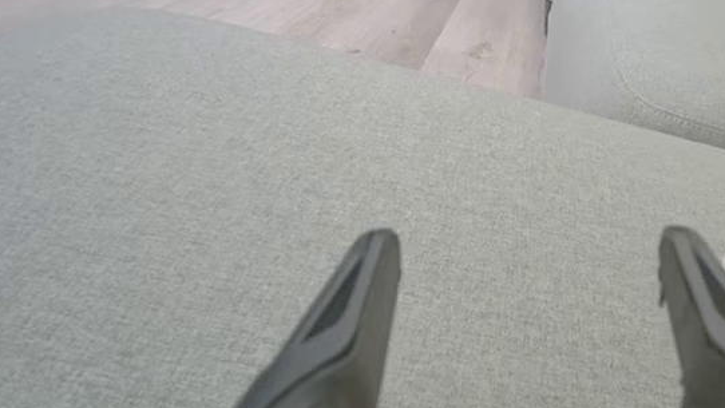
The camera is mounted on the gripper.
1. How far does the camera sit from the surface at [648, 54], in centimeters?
roughly 70 centimeters
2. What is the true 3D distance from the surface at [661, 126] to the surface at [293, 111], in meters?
roughly 0.41 meters
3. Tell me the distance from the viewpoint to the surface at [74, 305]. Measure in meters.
roughly 0.25 meters
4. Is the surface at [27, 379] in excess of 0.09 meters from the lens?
yes
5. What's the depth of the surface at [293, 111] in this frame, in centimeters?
roughly 39 centimeters
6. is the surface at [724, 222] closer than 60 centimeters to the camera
yes
